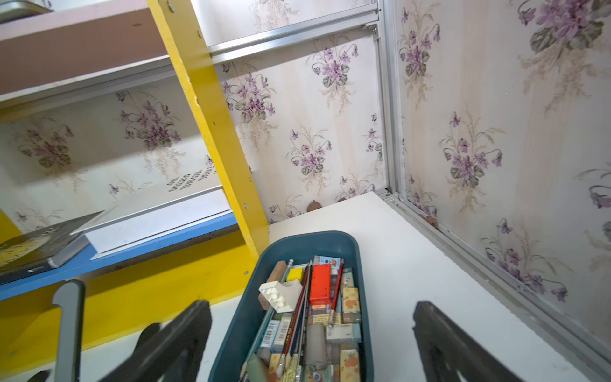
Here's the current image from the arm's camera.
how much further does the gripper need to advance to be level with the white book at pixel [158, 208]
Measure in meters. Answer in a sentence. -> It's 0.208 metres.
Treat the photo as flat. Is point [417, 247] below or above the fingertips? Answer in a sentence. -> Point [417, 247] appears above the fingertips in the photo.
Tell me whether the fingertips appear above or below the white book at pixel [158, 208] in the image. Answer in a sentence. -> The fingertips appear below the white book at pixel [158, 208] in the image.
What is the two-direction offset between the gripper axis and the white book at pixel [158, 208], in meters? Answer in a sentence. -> To line the gripper up with the white book at pixel [158, 208] in its own frame, it should move 0.224 metres to the left and 0.078 metres down.
